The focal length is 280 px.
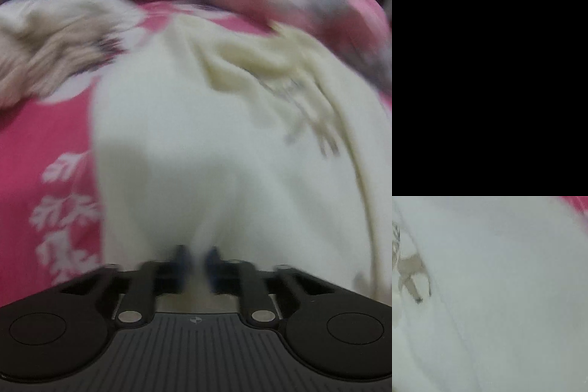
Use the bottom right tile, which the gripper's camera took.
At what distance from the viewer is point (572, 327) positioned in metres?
0.184

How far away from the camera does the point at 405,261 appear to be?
342 mm

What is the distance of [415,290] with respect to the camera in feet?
1.044

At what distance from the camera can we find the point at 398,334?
33.8cm

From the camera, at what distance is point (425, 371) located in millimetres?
288

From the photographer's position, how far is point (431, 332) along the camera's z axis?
0.956ft

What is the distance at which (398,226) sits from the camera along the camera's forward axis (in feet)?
1.187

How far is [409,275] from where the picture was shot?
328 millimetres

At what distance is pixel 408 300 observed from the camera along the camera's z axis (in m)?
0.323
